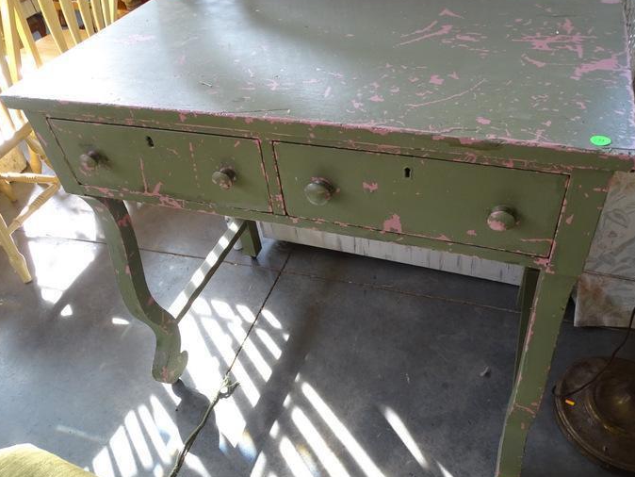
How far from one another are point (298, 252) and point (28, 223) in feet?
3.31

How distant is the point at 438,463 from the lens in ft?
3.75

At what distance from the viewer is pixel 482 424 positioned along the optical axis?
120 cm

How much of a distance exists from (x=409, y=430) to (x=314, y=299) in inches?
18.5

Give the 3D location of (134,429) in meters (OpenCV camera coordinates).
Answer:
(-0.43, 0.45, 1.27)

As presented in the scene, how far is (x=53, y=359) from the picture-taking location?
145cm

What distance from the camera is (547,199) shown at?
2.13 feet

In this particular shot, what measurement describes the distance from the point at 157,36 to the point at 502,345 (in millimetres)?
1062

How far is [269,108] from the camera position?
707mm

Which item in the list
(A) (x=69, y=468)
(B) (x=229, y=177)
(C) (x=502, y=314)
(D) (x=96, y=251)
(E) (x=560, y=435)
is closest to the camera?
(A) (x=69, y=468)

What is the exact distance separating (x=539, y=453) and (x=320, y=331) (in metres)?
0.60

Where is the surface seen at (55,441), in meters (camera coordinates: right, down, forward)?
(-0.61, 0.47, 1.26)

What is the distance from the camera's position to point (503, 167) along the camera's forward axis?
0.64 meters

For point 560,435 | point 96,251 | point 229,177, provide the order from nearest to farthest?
point 229,177, point 560,435, point 96,251

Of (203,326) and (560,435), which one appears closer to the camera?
(560,435)

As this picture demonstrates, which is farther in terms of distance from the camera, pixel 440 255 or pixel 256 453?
pixel 440 255

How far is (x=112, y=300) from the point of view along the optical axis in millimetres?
1607

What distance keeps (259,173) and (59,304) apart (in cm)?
111

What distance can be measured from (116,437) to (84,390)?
0.59ft

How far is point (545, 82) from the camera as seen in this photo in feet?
2.28

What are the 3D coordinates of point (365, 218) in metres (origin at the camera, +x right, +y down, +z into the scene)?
(0.07, -0.03, 0.77)

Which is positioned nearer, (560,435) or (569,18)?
(569,18)

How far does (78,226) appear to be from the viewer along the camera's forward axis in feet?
6.25
